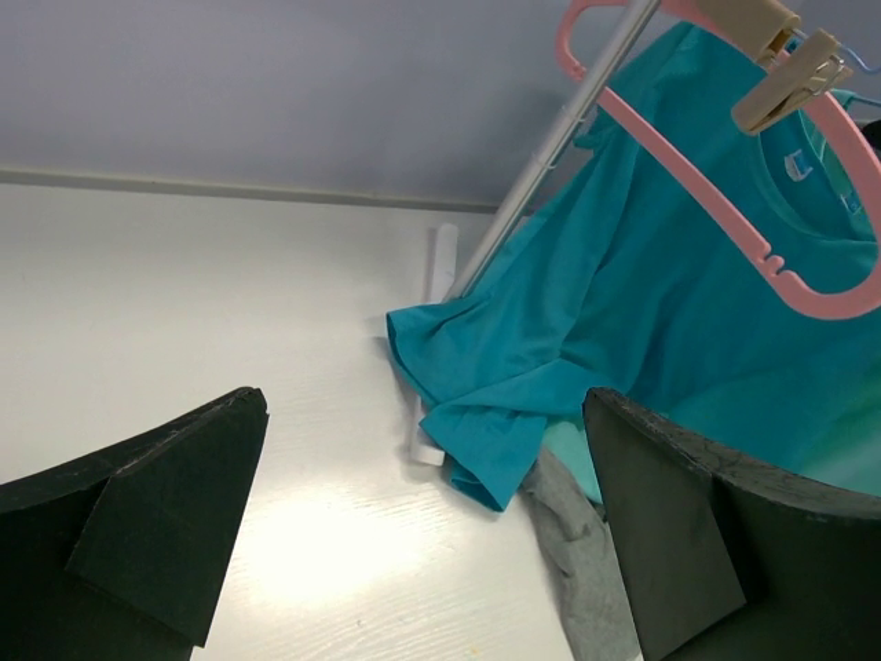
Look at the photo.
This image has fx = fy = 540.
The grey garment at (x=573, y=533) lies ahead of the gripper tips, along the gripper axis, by 3.8 inches.
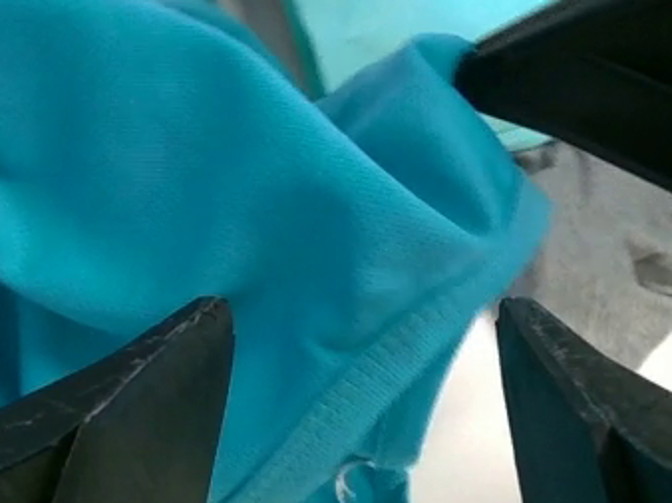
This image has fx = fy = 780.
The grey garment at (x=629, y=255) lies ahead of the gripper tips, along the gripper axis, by 5.2 inches.
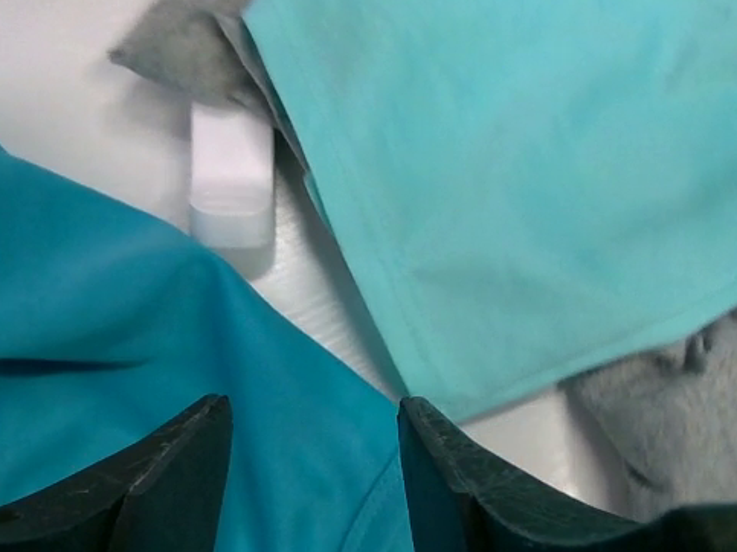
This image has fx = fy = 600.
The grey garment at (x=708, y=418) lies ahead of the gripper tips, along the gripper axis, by 1.1 inches.
